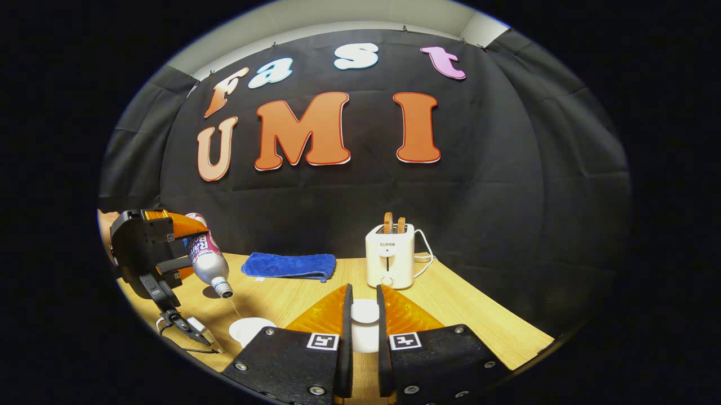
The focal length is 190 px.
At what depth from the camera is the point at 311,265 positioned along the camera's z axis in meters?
0.54

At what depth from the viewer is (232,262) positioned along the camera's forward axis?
57.3 cm

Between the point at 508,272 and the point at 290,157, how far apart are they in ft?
2.91

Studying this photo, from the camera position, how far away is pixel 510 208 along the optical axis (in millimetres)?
432

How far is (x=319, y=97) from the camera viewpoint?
1.728 ft

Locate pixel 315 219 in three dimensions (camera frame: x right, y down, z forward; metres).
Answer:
(-0.160, 0.049, 0.614)

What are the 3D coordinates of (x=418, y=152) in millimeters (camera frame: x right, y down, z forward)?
(191, -207, 553)

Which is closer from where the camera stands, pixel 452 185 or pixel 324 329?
pixel 324 329

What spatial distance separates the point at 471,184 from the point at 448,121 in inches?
10.74

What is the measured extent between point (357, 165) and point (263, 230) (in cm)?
45.6

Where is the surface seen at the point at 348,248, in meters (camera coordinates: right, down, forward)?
(-0.045, 0.171, 0.634)

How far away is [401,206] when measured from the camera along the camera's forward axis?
602 mm

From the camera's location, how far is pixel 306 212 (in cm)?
61.0

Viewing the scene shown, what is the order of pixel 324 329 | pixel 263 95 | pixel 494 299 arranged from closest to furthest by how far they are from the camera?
1. pixel 324 329
2. pixel 494 299
3. pixel 263 95

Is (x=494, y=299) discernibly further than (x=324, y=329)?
Yes

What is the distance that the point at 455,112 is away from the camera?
0.51 metres

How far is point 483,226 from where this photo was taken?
519 mm

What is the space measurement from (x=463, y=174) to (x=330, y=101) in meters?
0.56

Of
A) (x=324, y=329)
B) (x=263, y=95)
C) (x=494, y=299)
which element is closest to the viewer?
(x=324, y=329)

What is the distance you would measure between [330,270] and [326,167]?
1.236 ft

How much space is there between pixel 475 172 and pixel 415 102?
35.4 centimetres

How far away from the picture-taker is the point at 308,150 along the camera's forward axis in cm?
56.9

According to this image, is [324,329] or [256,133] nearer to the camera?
[324,329]
